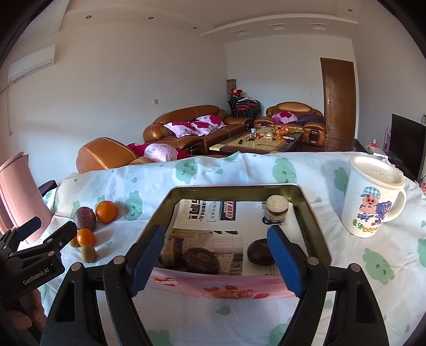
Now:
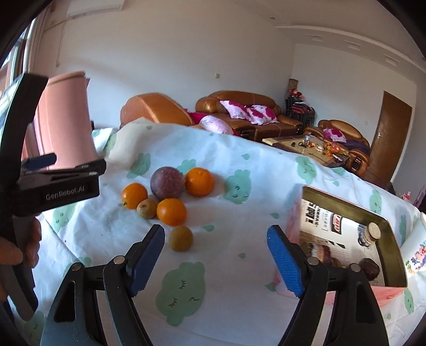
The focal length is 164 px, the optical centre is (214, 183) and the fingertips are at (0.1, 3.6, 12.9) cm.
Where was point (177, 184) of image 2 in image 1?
[86, 218]
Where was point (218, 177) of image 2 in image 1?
[120, 203]
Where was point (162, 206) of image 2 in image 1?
[78, 235]
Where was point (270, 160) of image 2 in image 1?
[152, 176]
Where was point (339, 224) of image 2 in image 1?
[232, 210]
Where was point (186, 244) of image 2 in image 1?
[92, 257]
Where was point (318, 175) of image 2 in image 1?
[199, 171]
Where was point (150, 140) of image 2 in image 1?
[77, 190]
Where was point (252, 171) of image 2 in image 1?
[140, 190]
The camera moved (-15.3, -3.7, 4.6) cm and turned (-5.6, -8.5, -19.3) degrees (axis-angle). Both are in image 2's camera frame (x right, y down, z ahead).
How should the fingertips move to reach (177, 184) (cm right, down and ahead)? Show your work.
Match in image 1: (86, 218)
Lens distortion: too large to triangulate
Depth ≈ 21.9 cm
Right of the camera = (x − centre x) × depth ÷ focal length = (177 − 214) × 21.9 ÷ 164 = -4.9 cm
Down from the camera = (y − centre y) × depth ÷ focal length = (184 − 183) × 21.9 ÷ 164 = 0.1 cm
From the fingertips = (right, down, depth) − fingertips = (-4.9, 0.1, 21.9) − (0.1, 3.6, 12.9) = (-5.0, -3.5, 9.0) cm
Between the fingers? no
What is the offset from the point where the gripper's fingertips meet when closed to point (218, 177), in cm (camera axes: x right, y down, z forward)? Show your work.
Match in image 1: (120, 203)
Lens distortion: too large to triangulate
Depth ≈ 27.4 cm
Right of the camera = (x − centre x) × depth ÷ focal length = (218 − 214) × 27.4 ÷ 164 = 0.7 cm
Down from the camera = (y − centre y) × depth ÷ focal length = (177 − 183) × 27.4 ÷ 164 = -1.0 cm
From the fingertips = (right, down, depth) − fingertips = (0.7, -1.0, 27.4) − (0.1, 3.6, 12.9) = (0.6, -4.6, 14.5) cm
Between the fingers? no
